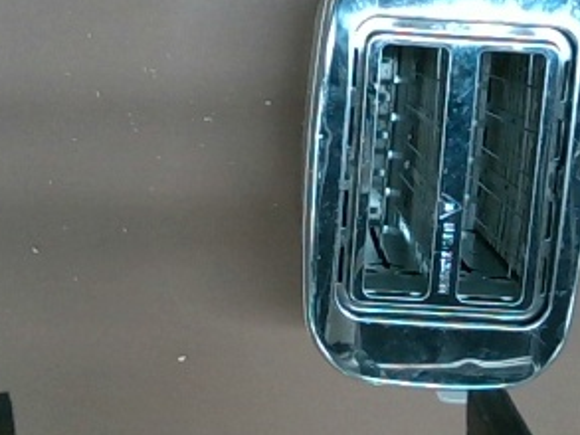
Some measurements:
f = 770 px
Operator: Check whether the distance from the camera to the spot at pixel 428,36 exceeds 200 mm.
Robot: Yes.
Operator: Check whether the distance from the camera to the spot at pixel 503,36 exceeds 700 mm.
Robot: No.
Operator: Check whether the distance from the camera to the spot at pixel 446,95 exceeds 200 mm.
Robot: Yes.
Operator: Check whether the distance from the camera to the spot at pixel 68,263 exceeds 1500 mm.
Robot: No.
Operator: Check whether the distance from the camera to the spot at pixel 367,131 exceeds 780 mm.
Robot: No.
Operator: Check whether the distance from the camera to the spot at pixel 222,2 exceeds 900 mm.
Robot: No.
